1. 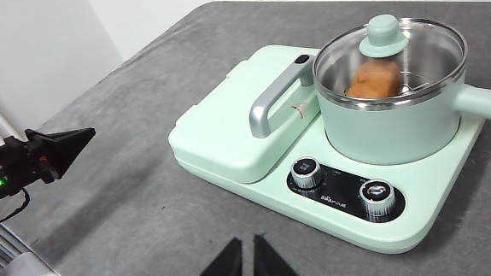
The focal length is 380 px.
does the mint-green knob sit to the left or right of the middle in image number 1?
right
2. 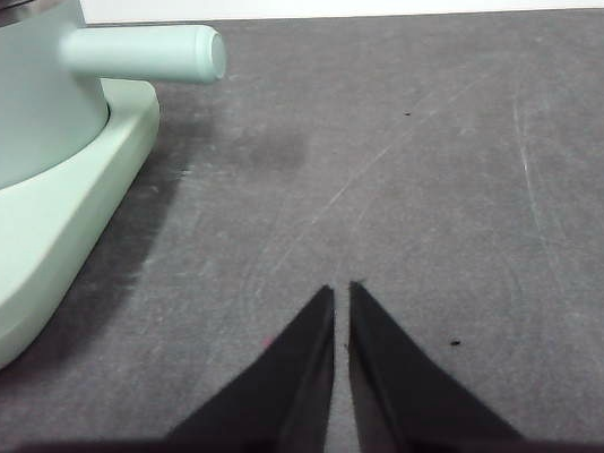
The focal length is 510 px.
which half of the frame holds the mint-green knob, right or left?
left
